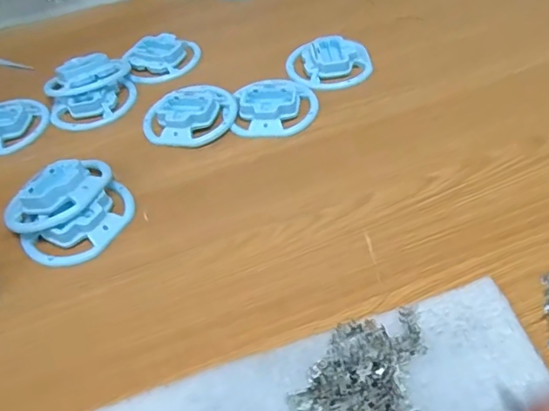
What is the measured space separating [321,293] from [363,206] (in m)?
0.100

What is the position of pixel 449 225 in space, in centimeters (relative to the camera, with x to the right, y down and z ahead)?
(15.1, 1.7, 43.9)

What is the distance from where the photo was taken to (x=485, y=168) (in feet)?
1.585

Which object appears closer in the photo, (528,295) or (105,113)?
(528,295)

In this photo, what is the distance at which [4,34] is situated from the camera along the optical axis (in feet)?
2.496

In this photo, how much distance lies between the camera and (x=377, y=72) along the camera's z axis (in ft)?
1.971

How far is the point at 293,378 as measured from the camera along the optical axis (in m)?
0.346

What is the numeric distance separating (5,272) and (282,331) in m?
0.257

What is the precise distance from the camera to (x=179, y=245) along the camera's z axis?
45.0 centimetres

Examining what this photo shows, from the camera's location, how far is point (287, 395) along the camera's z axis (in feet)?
1.106

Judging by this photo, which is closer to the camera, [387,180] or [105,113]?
[387,180]

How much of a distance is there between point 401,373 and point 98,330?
0.760 feet

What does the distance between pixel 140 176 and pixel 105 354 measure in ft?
0.636

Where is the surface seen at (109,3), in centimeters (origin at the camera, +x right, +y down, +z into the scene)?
(-25.9, -31.6, 79.5)

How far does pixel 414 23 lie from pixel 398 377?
0.543 m

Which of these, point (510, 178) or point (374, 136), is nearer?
point (510, 178)

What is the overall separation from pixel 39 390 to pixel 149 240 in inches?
5.80

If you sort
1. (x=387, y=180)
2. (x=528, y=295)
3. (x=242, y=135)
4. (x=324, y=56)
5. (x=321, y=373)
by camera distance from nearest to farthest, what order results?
(x=321, y=373), (x=528, y=295), (x=387, y=180), (x=242, y=135), (x=324, y=56)

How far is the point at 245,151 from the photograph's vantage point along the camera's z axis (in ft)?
1.709

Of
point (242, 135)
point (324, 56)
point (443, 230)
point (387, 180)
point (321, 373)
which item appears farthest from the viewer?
point (324, 56)

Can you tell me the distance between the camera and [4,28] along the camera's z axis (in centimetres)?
77.3

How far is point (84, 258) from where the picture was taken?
446 mm

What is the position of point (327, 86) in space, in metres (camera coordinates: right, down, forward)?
(0.061, -0.138, 0.590)
